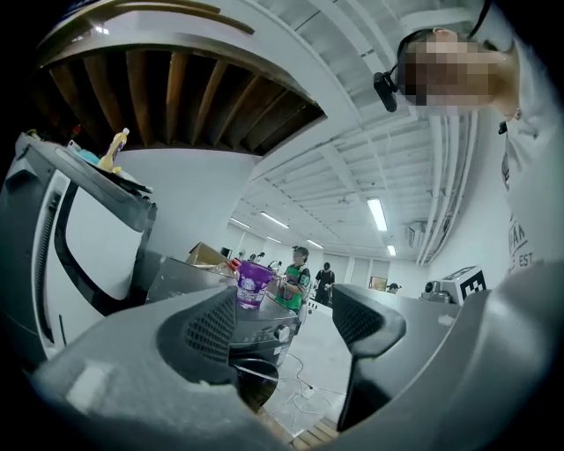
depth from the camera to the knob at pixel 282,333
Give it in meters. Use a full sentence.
The camera's distance to the knob at pixel 282,333 comes out to 0.4 metres.
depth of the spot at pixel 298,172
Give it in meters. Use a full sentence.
The camera's distance to the spot at pixel 298,172 comes out to 2.3 metres.
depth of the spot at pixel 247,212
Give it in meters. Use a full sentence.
The camera's distance to the spot at pixel 247,212 comes out to 4.7 metres.
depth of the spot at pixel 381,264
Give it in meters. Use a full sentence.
The camera's distance to the spot at pixel 381,264 comes out to 4.4 metres.
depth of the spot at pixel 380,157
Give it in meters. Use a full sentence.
The camera's distance to the spot at pixel 380,157 comes out to 1.4 metres.
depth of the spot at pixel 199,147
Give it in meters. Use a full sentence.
The camera's distance to the spot at pixel 199,147 comes out to 1.4 metres.
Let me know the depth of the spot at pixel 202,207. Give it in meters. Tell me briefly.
The depth of the spot at pixel 202,207 is 1.5 metres.
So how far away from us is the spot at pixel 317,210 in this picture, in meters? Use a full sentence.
The camera sees the spot at pixel 317,210 at a depth of 3.4 metres.
